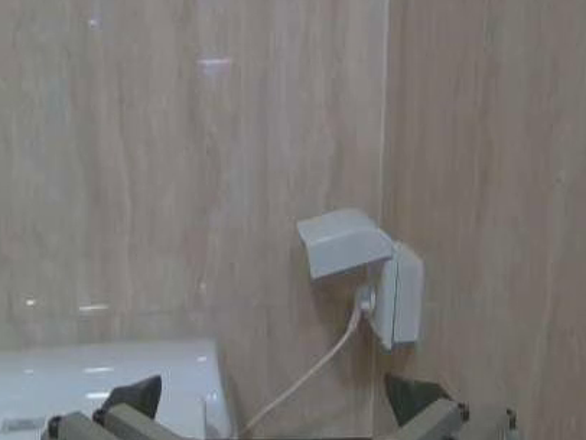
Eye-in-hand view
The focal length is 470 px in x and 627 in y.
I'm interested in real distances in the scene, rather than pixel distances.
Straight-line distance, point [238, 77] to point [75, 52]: 23.4cm.
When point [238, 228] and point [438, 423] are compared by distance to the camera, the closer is point [438, 423].
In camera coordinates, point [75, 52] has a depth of 65.0cm.
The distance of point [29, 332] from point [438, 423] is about 69.7cm.
